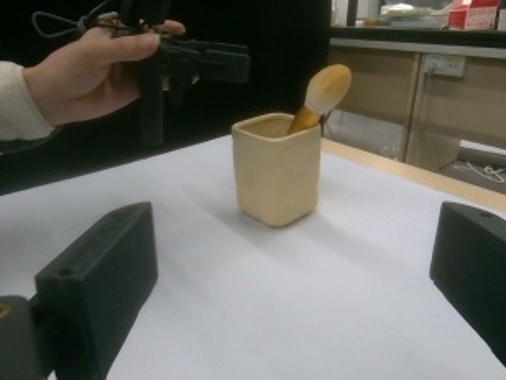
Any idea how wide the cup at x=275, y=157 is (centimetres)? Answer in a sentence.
Width-wise, the cup at x=275, y=157 comes in at 9.6 centimetres.
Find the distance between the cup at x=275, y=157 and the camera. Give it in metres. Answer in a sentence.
From the lens, the cup at x=275, y=157 is about 0.368 metres away.
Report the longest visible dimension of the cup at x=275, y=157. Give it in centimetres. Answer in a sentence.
Taking its longest dimension, the cup at x=275, y=157 measures about 14.0 centimetres.
